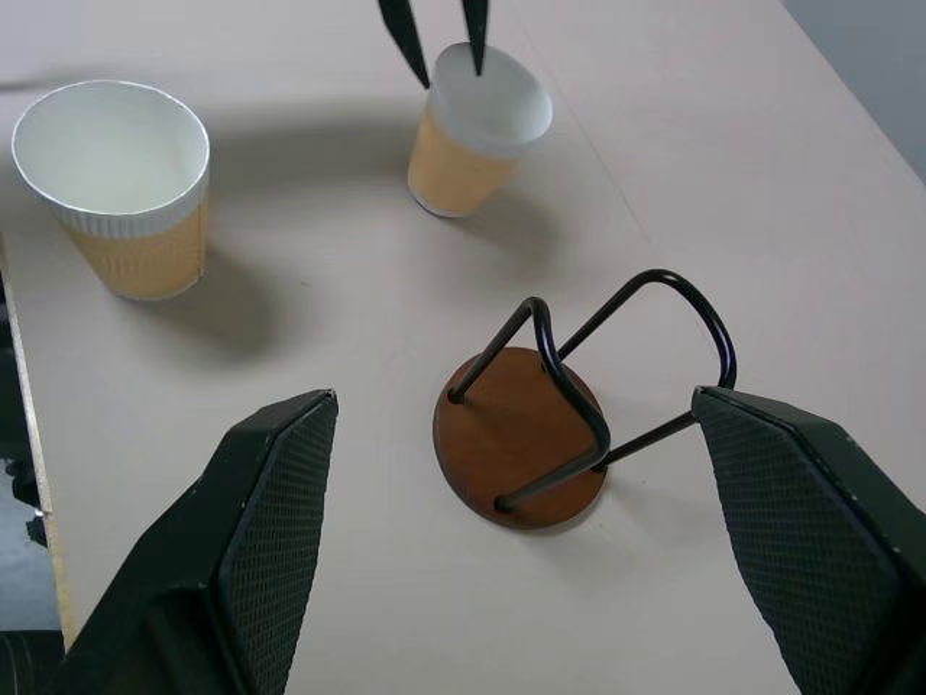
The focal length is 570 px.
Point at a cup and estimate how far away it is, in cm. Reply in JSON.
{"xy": [113, 152], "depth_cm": 27.2}
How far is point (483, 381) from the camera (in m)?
0.330
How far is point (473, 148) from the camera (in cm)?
31.3
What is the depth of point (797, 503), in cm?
7.4
